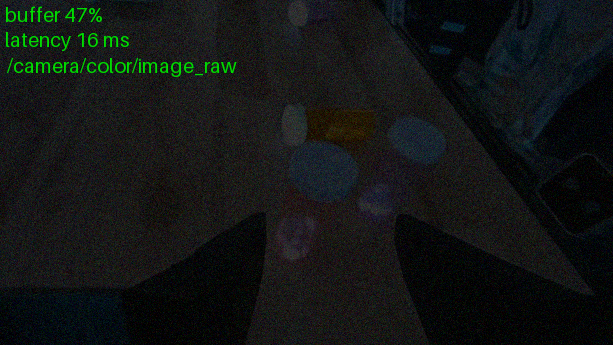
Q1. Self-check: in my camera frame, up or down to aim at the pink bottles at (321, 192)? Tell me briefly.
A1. It's up.

